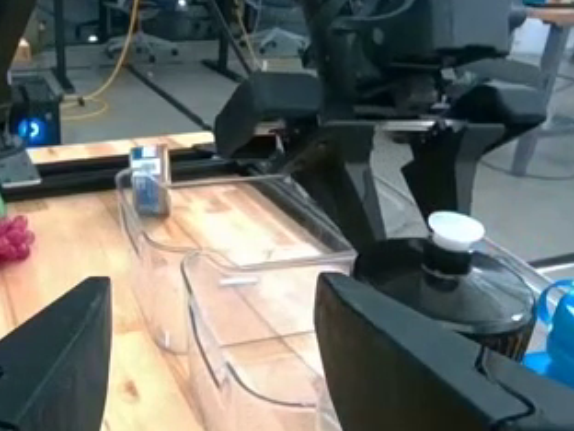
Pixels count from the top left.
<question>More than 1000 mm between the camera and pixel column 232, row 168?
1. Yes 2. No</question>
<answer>2.</answer>
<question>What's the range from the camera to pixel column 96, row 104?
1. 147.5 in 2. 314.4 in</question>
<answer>1.</answer>
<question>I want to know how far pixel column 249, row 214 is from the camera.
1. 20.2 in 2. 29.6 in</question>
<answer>2.</answer>
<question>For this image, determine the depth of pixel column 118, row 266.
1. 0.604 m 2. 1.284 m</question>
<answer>1.</answer>
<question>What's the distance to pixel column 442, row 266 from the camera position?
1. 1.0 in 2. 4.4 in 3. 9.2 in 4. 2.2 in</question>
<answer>3.</answer>
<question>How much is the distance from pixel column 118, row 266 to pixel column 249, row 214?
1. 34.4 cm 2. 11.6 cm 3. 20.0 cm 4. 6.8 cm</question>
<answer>3.</answer>
